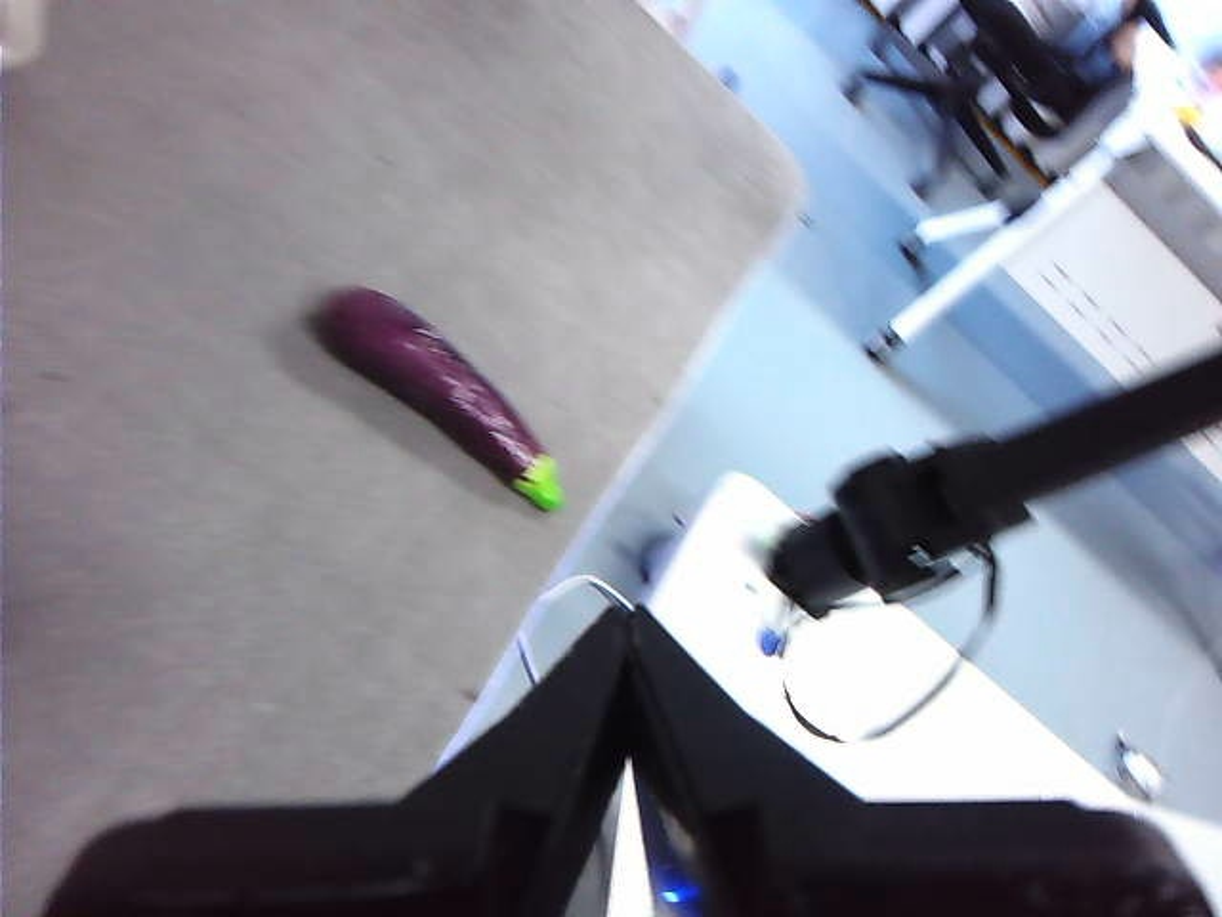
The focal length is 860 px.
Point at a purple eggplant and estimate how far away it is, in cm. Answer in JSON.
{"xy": [432, 388], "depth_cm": 48.5}
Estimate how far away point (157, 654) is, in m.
0.38
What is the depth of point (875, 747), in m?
0.57
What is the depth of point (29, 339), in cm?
40.5
